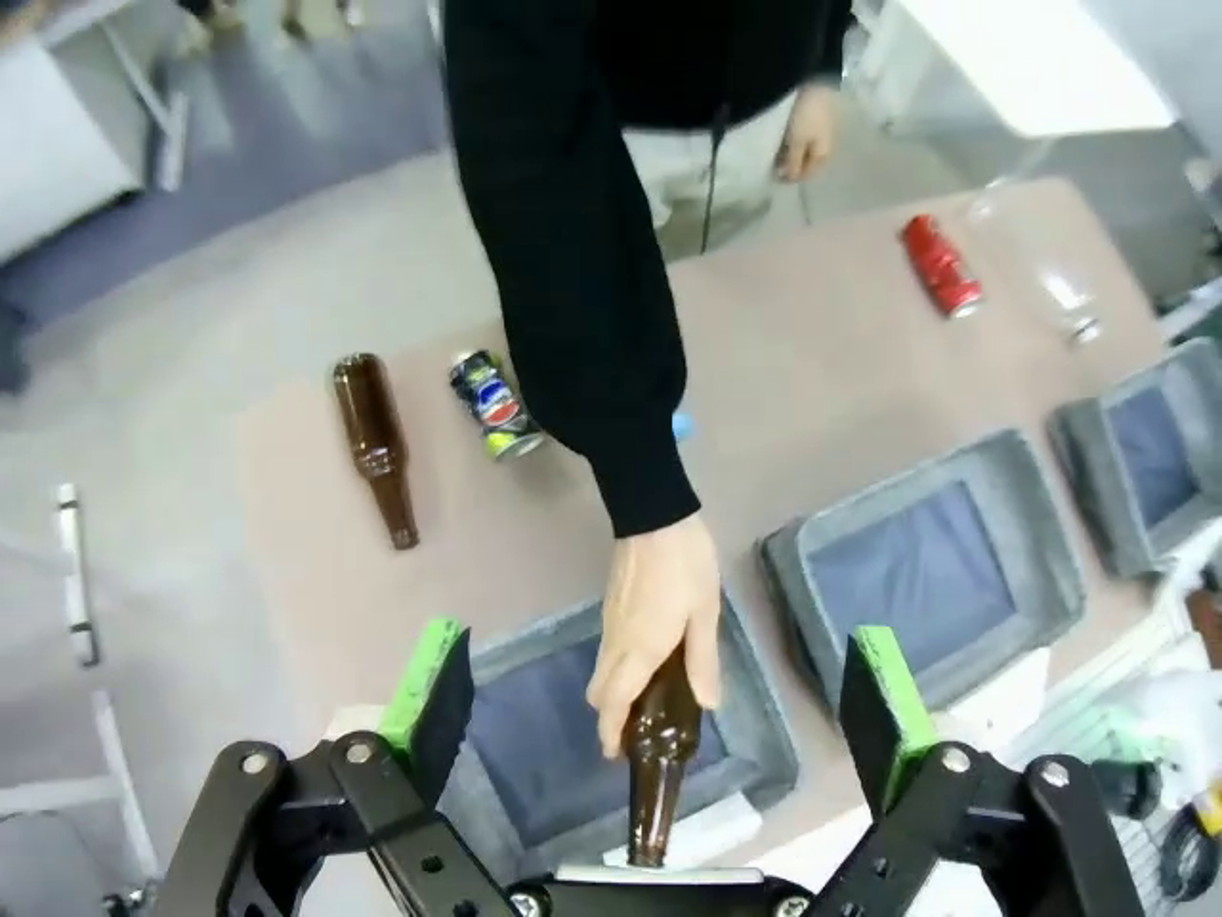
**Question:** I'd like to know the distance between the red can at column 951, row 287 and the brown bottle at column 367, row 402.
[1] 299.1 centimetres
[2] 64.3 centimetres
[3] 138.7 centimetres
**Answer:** 2

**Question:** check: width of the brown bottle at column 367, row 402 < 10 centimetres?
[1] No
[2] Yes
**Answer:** 2

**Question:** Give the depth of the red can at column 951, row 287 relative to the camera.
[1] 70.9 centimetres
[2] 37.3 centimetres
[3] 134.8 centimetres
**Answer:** 1

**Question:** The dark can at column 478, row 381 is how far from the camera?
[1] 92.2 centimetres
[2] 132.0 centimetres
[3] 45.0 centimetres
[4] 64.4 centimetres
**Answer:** 4

